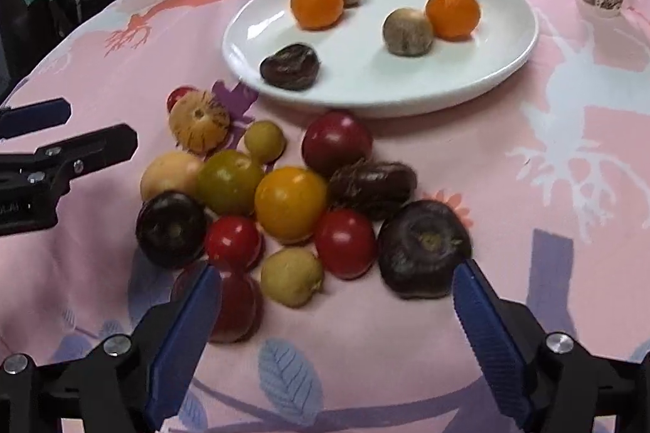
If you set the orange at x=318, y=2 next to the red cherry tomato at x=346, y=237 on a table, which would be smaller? red cherry tomato
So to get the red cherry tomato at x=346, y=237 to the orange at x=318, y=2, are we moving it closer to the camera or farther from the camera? farther
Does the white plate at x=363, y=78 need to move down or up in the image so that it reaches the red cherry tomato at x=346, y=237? down
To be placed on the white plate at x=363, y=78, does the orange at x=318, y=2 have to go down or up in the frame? down
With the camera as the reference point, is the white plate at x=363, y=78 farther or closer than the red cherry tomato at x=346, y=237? farther
